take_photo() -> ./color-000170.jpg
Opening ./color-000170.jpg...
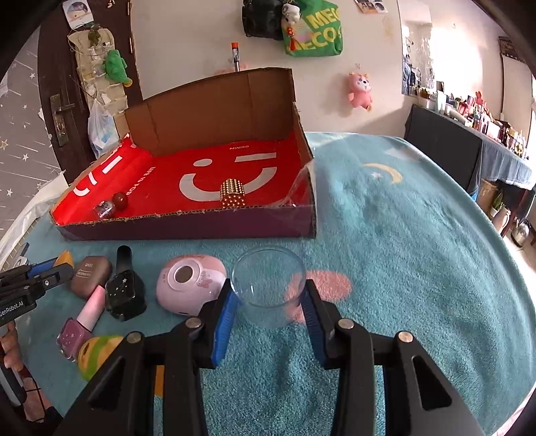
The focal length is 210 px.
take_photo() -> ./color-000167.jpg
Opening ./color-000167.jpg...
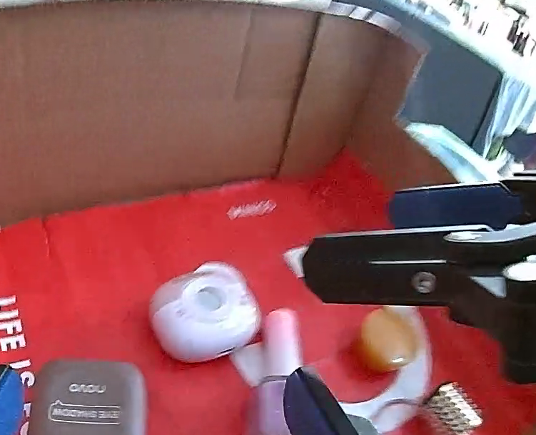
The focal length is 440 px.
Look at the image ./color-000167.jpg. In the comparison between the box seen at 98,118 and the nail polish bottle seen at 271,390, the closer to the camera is the nail polish bottle.
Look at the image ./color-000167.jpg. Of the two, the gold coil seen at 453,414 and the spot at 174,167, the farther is the spot at 174,167.
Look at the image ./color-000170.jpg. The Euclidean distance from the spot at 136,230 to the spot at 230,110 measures 27.0 centimeters.
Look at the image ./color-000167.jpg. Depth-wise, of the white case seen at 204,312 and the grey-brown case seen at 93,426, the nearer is the grey-brown case.
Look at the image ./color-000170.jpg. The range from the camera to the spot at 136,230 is 16.9 centimeters.
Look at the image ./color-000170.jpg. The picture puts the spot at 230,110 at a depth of 31.9 centimeters.
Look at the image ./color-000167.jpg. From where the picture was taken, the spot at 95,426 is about 15.1 centimeters away.
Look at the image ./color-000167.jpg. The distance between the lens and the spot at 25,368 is 17.4 centimeters.
